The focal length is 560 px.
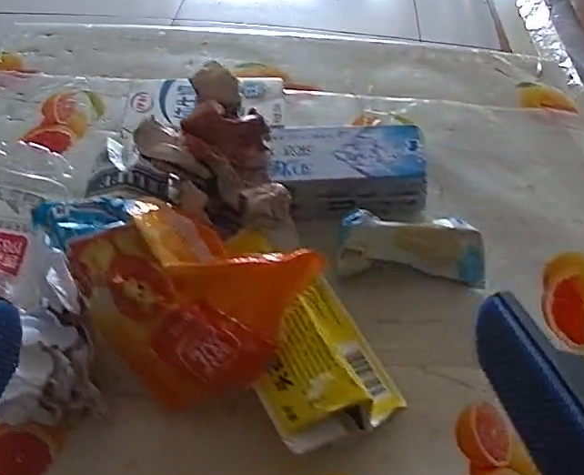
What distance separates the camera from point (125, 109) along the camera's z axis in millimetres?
408

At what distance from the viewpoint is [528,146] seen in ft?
1.304

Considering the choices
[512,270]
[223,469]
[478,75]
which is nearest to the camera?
[223,469]

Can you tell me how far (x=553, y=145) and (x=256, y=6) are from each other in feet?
3.447

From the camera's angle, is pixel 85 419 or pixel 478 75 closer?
pixel 85 419

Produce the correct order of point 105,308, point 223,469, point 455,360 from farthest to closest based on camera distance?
point 455,360
point 223,469
point 105,308

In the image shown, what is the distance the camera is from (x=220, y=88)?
0.927ft

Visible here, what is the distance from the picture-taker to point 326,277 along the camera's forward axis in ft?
1.085

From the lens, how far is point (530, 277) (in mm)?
331

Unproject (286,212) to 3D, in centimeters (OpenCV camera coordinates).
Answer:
(-0.3, -1.3, 29.3)

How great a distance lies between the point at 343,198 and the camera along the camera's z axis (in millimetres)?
339

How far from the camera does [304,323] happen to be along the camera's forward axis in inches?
10.20

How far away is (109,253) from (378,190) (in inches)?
6.55

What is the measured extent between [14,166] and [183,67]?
0.533 feet

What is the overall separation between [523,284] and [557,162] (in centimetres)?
11.9

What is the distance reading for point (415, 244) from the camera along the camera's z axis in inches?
12.32

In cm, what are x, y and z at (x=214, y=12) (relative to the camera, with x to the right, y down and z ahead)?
(-18.5, -54.0, 126.3)

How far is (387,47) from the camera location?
0.466 metres

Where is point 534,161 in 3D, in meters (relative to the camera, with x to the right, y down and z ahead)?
(0.182, -0.051, 0.388)

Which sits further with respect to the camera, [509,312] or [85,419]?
[85,419]

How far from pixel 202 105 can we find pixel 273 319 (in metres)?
0.114
